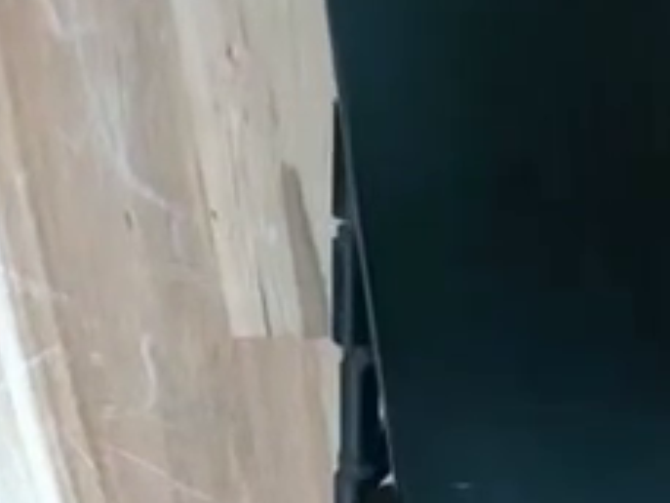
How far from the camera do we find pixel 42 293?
0.18 m

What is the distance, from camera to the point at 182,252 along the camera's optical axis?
0.17 meters

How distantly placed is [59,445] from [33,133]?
0.06 m

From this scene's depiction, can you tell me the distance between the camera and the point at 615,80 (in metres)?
0.07

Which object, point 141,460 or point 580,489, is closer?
point 580,489

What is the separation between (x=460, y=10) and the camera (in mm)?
71

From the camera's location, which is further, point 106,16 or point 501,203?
point 106,16

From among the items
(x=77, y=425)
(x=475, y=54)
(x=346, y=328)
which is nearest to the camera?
(x=475, y=54)

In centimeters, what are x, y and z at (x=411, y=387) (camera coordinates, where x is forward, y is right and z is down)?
(8.1, 0.7, 1.2)

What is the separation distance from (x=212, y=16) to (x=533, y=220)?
0.307 ft

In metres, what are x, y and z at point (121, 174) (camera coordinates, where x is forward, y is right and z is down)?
(0.166, -0.033, -0.012)

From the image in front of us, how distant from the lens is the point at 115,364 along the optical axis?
0.572 feet

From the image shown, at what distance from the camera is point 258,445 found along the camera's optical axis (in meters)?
0.17

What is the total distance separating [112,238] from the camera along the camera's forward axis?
0.17 m

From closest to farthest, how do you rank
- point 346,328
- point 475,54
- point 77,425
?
point 475,54
point 346,328
point 77,425

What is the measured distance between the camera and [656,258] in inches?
2.88

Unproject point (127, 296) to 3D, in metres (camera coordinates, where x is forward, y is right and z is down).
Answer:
(0.171, -0.034, 0.008)

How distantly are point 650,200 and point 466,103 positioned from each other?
16 millimetres

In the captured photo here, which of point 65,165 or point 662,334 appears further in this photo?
point 65,165

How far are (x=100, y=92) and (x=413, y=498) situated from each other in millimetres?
101

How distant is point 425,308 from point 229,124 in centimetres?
8.6

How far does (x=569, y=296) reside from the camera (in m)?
0.08

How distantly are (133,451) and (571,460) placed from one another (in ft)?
0.37
